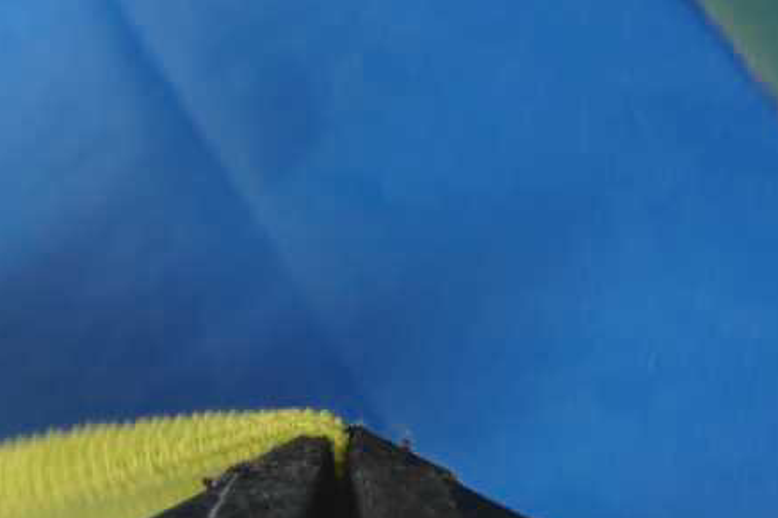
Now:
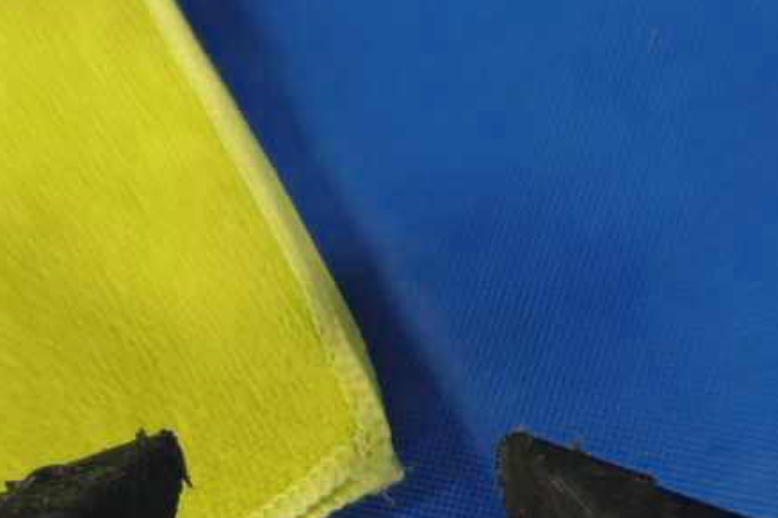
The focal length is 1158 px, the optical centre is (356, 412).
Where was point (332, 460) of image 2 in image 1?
out of view
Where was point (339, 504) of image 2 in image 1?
out of view
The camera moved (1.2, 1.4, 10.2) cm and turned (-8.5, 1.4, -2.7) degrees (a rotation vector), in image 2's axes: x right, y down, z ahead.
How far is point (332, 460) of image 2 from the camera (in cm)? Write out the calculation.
Same point in image 1: out of view, so can't triangulate
Estimated depth ≈ 22.8 cm
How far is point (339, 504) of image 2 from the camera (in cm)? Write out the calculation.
Same point in image 1: out of view, so can't triangulate
Estimated depth ≈ 22.7 cm
